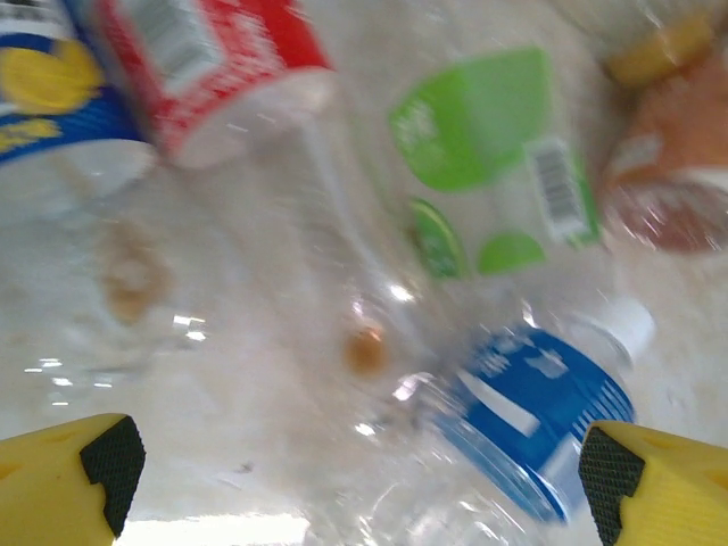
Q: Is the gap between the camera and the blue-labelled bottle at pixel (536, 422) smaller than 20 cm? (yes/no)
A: yes
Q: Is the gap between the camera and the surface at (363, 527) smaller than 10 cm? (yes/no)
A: no
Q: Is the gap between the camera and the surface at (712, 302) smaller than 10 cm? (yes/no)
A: no
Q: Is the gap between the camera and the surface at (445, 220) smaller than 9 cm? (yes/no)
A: no
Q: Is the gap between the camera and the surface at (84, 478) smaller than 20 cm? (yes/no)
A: yes
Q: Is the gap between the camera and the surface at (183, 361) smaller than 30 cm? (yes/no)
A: yes
